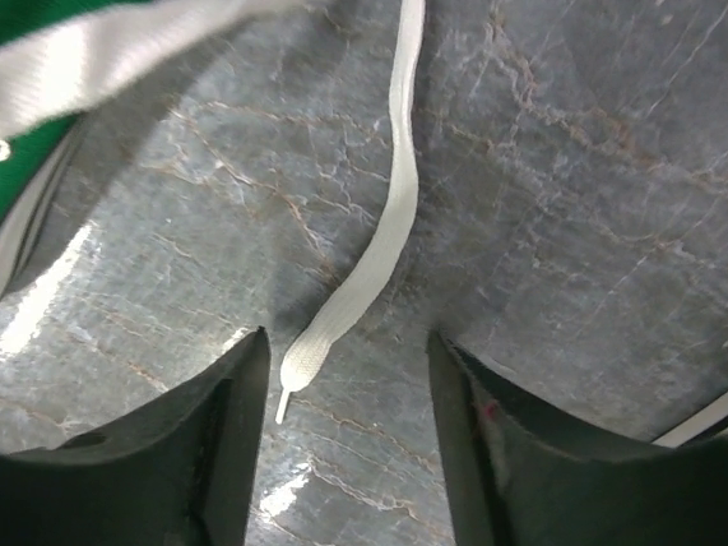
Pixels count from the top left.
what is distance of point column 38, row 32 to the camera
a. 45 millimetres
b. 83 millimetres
b
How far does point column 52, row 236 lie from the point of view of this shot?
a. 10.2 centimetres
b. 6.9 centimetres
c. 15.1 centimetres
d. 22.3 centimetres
c
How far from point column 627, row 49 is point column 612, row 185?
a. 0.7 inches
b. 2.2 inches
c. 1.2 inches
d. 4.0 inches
c
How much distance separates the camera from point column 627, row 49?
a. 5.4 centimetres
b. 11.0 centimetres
b
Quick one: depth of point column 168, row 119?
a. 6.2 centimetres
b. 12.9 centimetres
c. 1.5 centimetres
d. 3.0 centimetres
b
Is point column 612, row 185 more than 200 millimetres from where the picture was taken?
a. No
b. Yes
a
